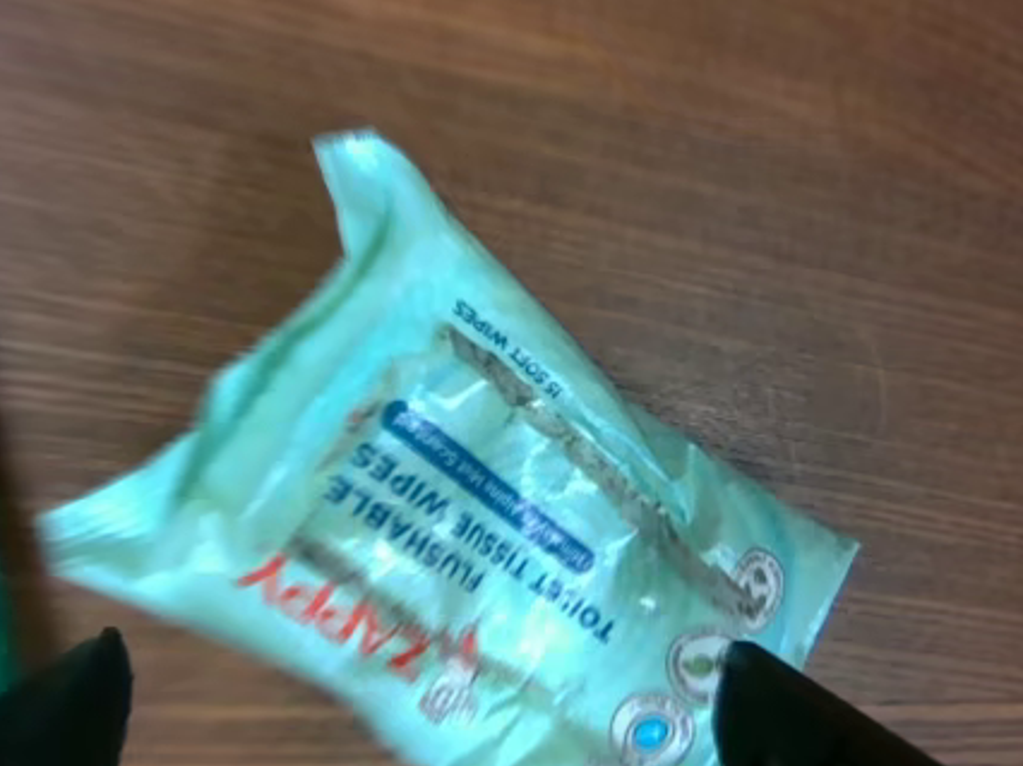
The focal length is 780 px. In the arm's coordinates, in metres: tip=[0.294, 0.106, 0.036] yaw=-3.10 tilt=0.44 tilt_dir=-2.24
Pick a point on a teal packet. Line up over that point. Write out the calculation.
Teal packet: at (421, 522)
Spot straight below the gripper: (376, 605)
Offset right in the image ≈ 0.007 m
Offset up in the image ≈ 0.013 m
Image right, in the arm's axes = (cos(yaw), sin(yaw)) = (cos(-3.10), sin(-3.10)) = (-0.999, -0.042)
Image up, in the arm's axes = (-sin(yaw), cos(yaw)) = (0.042, -0.999)
Move = offset right × image right + offset up × image up = 0.007 × (-0.999, -0.042) + 0.013 × (0.042, -0.999) = (-0.006, -0.013) m
Goal = tip + move = (0.294, 0.106) + (-0.006, -0.013) = (0.288, 0.093) m
Length of the move = √((-0.006)² + (-0.013)²) = 0.014 m
Lined up before the move (within 0.02 m)? 0.014 < 0.02, so yes
